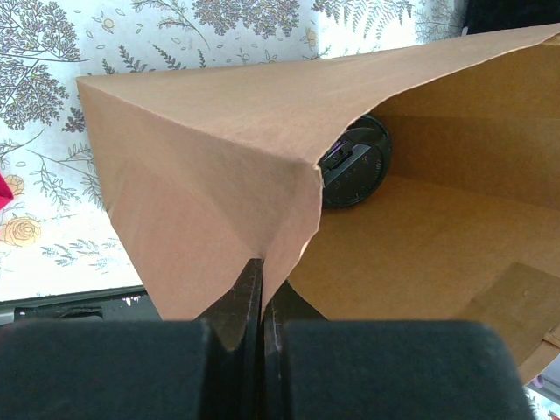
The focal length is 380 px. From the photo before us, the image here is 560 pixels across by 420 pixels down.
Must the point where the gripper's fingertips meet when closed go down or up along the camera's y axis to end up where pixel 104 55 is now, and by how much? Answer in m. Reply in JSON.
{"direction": "up", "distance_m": 0.155}

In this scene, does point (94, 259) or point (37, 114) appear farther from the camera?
point (94, 259)

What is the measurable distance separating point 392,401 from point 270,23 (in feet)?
1.388

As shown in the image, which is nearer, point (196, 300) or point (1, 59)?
point (196, 300)

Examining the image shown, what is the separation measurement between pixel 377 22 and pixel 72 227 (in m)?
0.417

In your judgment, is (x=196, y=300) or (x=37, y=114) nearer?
(x=196, y=300)

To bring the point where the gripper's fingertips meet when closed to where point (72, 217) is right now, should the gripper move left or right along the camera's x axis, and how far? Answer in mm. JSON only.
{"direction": "left", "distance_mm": 182}

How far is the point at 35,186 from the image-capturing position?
31.4 centimetres

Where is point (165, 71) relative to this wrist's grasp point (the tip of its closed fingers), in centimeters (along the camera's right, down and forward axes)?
(-9.5, -14.3, 18.2)

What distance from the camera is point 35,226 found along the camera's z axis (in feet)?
1.047

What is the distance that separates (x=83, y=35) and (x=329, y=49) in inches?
10.21

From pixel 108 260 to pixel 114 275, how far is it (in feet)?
0.055

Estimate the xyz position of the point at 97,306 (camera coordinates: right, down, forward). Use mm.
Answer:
(-178, 94, 358)

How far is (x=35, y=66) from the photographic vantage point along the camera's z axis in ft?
0.980

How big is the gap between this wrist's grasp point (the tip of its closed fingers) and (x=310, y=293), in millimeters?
96

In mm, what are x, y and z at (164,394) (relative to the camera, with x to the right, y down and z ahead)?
(-9, 15, 30)

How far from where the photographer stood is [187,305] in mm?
173

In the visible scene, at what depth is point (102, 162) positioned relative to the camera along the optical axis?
0.977ft

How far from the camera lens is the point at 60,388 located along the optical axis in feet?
0.097

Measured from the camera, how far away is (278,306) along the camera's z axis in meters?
0.093

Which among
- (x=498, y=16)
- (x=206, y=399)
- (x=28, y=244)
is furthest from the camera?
(x=498, y=16)

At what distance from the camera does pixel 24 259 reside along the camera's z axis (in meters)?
0.319

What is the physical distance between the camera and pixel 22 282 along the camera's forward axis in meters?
0.322

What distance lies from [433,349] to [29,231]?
14.43 inches

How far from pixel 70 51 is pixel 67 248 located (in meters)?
0.172

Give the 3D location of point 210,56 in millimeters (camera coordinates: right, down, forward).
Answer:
(-69, -152, 370)

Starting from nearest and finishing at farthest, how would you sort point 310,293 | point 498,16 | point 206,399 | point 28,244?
point 206,399 < point 310,293 < point 28,244 < point 498,16
